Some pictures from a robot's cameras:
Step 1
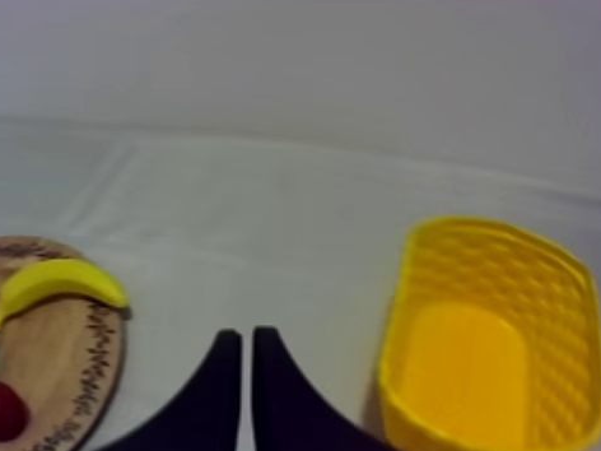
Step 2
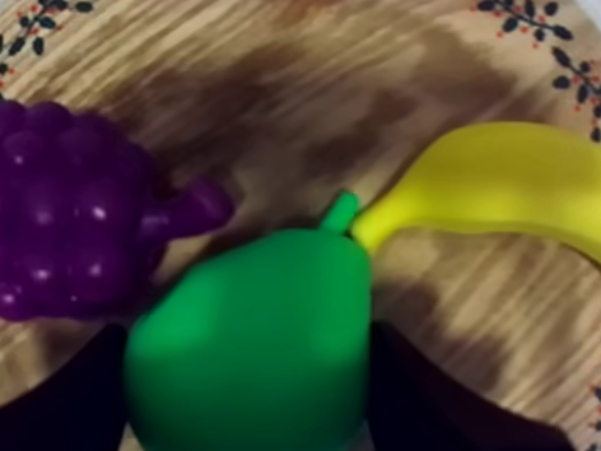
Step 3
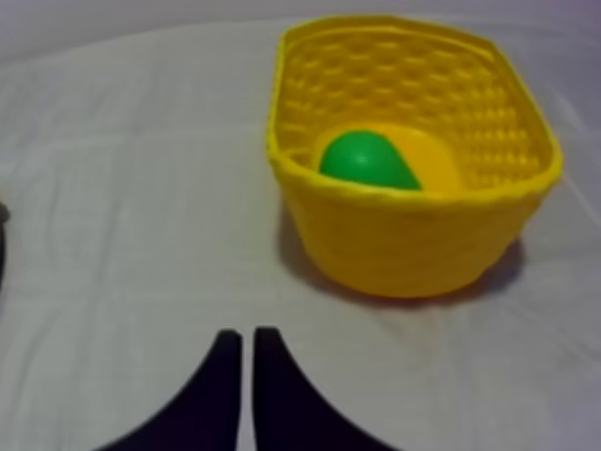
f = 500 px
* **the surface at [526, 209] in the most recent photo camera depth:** 252 mm
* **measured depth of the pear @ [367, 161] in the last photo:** 328 mm
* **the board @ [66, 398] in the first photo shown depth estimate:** 361 mm
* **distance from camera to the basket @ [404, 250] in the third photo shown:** 263 mm
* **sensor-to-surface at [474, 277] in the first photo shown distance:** 454 mm
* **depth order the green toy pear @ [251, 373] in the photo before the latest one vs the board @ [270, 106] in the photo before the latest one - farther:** The board
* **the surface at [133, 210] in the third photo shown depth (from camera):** 365 mm
